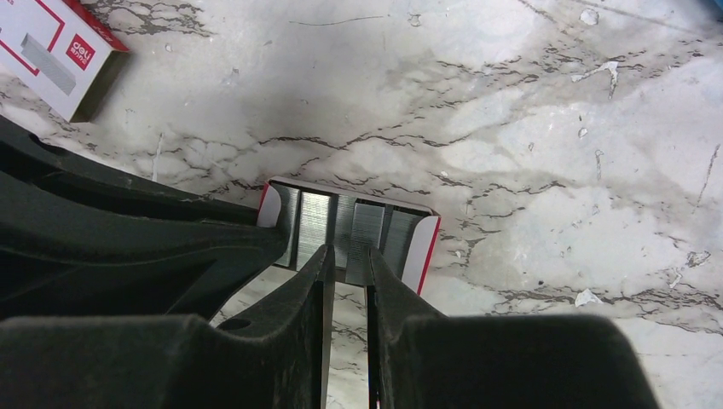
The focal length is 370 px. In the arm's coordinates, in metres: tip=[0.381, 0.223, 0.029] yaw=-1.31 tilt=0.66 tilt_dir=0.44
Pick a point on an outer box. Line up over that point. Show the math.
Outer box: at (61, 51)
Where the gripper would land: (352, 249)
Error right in the picture ≈ -0.115 m
Error up in the picture ≈ 0.080 m
Picture right, in the arm's axes = (cos(yaw), sin(yaw)) = (cos(-1.31), sin(-1.31)) = (0.258, -0.966)
Picture up, in the arm's axes = (-sin(yaw), cos(yaw)) = (0.966, 0.258)
Move = error right × picture right + error up × picture up = -0.115 × (0.258, -0.966) + 0.080 × (0.966, 0.258) = (0.048, 0.132) m
Target = tip + move = (0.381, 0.223) + (0.048, 0.132) = (0.429, 0.355) m
Length of the move = √(0.048² + 0.132²) = 0.140 m
Already lined up (within 0.02 m)? 0.140 ≥ 0.02, so no
